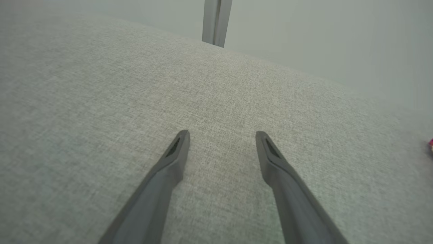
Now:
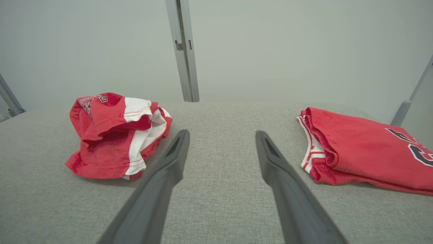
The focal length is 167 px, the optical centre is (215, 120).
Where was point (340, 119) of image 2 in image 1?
out of view
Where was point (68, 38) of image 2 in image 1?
out of view
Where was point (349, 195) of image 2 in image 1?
out of view
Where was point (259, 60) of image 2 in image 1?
[338, 11]
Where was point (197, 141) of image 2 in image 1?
[203, 151]
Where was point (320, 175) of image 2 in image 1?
out of view
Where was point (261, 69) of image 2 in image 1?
[333, 28]
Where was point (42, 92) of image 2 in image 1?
out of view
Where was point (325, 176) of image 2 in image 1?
out of view
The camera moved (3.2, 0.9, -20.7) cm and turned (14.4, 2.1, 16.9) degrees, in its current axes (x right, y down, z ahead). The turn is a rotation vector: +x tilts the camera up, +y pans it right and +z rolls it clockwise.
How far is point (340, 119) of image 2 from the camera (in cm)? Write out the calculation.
In image 1: out of view, so can't triangulate
Depth ≈ 30.2 cm
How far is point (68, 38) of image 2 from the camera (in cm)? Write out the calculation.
In image 1: out of view, so can't triangulate
Depth ≈ 69.6 cm
